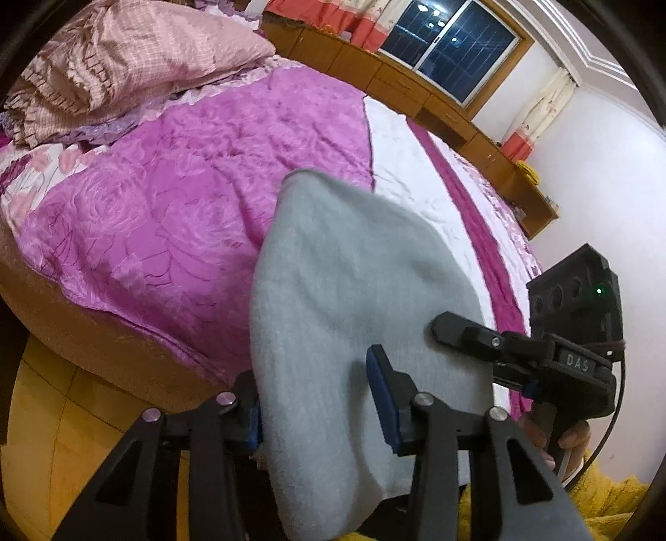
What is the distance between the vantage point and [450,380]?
0.12 m

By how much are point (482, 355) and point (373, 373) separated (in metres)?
0.08

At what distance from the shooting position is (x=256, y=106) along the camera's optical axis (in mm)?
453

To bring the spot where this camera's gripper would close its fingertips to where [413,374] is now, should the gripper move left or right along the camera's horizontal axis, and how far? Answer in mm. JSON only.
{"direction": "right", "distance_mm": 49}

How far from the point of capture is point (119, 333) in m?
0.16

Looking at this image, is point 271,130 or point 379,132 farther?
point 379,132

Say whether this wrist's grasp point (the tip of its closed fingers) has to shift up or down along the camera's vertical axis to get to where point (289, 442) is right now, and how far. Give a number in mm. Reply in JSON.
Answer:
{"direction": "down", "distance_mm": 19}

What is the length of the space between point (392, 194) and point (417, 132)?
3.096 ft

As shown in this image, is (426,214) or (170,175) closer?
(170,175)

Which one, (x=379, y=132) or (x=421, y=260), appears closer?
(x=421, y=260)

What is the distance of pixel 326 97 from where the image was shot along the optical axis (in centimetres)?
71.1

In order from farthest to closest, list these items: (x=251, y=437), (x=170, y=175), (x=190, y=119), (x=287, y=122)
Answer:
(x=287, y=122)
(x=190, y=119)
(x=170, y=175)
(x=251, y=437)

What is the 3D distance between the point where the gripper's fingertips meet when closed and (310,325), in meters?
0.03

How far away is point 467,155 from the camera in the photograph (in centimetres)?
203.5

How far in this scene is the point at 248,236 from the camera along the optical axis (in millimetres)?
244

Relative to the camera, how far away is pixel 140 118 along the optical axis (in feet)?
0.82

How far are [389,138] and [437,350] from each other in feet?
2.59

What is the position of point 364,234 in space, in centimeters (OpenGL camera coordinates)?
(2.6, 3.0, -15.2)

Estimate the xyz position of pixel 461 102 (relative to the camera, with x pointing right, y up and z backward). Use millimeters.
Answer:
(1600, 2085, -2035)

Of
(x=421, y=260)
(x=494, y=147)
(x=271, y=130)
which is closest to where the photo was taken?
(x=421, y=260)

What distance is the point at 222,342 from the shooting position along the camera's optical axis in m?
0.18

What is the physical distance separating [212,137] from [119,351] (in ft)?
1.02

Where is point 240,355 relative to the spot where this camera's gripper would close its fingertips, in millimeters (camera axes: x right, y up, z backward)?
(-60, -18, -49)

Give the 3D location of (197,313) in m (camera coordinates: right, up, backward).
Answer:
(-0.090, -0.021, -0.170)

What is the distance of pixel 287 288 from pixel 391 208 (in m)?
0.10

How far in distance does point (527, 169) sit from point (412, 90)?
1286mm

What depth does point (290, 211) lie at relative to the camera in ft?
0.43
